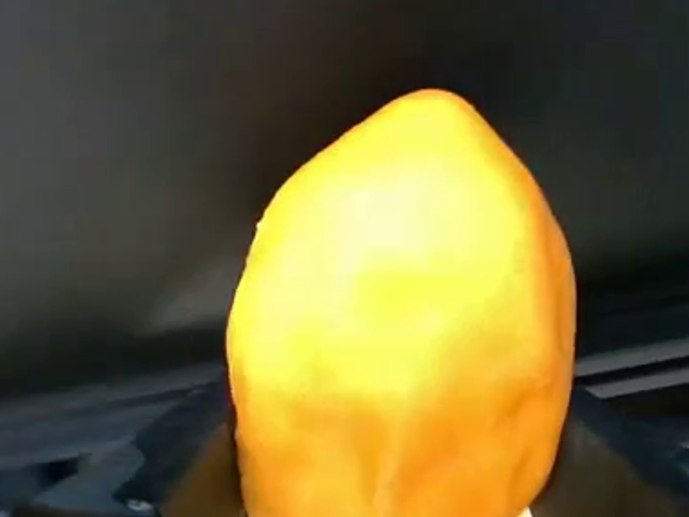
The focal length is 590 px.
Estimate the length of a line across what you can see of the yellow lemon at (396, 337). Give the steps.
Real size ≈ 5.0 cm
Edges: (227, 337), (573, 337)
Size in the image = 573 - 227 = 346 px
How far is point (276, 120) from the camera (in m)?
0.100
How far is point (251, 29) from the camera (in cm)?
8.8
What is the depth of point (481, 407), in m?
0.075
